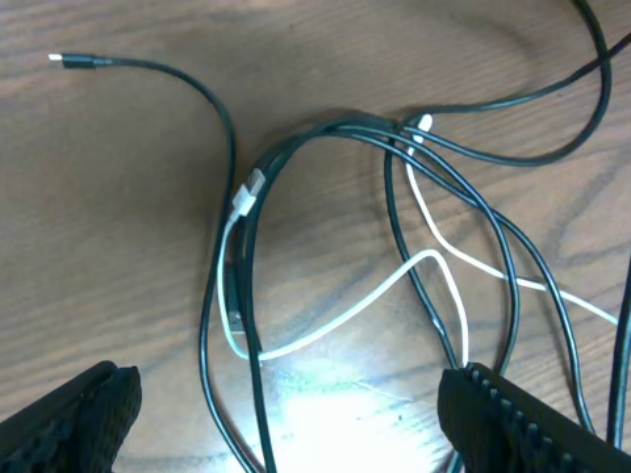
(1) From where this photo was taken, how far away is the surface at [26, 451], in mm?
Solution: 61 mm.
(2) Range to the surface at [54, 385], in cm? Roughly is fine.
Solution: 24 cm.
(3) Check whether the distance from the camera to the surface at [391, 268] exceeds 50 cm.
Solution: No.
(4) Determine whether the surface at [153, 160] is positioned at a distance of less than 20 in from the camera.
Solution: Yes.
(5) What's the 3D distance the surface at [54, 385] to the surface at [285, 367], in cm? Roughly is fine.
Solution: 14 cm.
